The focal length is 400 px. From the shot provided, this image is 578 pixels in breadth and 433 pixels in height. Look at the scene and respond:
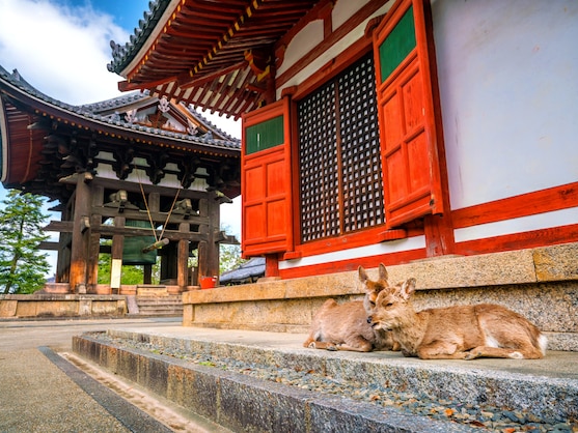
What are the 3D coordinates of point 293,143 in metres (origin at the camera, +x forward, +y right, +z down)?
(7.50, 0.07, -1.35)

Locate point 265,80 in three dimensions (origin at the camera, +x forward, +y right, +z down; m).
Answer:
(8.39, -0.50, -2.83)

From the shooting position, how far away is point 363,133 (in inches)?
252

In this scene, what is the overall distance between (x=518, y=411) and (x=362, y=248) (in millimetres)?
4085

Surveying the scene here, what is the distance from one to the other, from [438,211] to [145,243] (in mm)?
15644

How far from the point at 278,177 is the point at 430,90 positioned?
3466 millimetres

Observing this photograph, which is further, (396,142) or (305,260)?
(305,260)

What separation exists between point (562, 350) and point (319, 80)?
5.37m

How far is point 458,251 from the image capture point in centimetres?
455

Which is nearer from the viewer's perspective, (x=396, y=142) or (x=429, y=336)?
(x=429, y=336)

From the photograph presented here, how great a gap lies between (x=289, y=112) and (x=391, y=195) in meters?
3.08

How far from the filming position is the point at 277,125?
761 centimetres

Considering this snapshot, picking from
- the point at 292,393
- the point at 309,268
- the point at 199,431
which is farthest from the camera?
the point at 309,268

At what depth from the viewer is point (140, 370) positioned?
12.9ft

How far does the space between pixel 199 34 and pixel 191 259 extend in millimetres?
39586

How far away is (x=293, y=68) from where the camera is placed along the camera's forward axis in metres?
7.73

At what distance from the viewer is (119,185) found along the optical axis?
56.5ft

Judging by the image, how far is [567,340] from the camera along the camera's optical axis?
3.19 meters

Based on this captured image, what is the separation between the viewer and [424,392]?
2.33m

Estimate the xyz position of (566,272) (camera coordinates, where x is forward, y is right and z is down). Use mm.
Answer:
(3156, 2105, 430)

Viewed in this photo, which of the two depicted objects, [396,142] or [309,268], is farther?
[309,268]

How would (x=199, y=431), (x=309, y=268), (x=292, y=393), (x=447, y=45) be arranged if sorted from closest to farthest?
(x=292, y=393)
(x=199, y=431)
(x=447, y=45)
(x=309, y=268)

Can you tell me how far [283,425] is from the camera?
2.16 m
